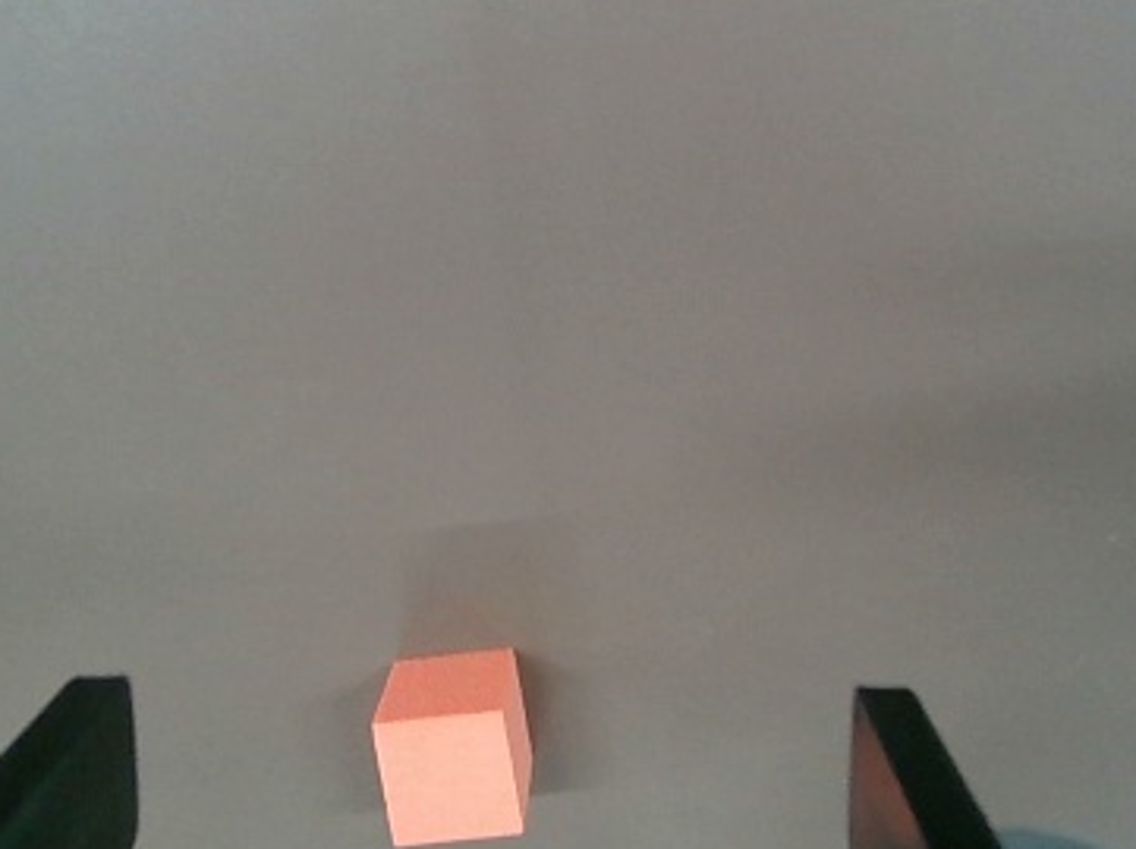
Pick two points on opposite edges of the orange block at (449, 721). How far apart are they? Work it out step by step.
True span ≈ 8.2 cm
Opposite edges: (442, 655), (462, 836)
Span in pixels = √((462 - 442)² + (836 - 655)²) = 182 px
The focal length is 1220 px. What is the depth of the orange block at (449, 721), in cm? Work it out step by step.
Depth = focal length · true span / span in pixels = 1220 · 8.2 / 182 = 55.0 cm
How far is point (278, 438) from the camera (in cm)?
57.9
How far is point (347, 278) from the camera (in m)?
0.563
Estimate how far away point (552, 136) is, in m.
0.549
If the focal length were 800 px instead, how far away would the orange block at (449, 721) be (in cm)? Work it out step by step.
Depth = focal length · true span / span in pixels = 800 · 8.2 / 182 = 36.0 cm
